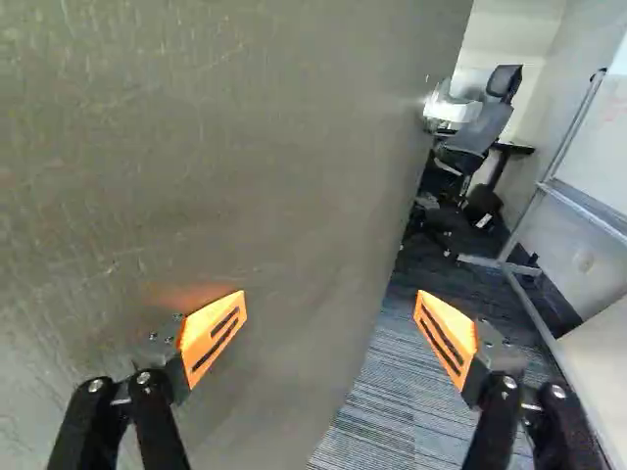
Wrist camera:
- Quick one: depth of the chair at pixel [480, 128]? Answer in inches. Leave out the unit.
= 61.2
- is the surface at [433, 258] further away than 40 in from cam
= Yep.
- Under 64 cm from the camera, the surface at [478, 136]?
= Nope.
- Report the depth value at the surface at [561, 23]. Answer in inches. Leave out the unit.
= 72.9
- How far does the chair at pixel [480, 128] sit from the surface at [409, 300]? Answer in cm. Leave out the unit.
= 124.9
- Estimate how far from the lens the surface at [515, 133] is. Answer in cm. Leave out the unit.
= 232.3
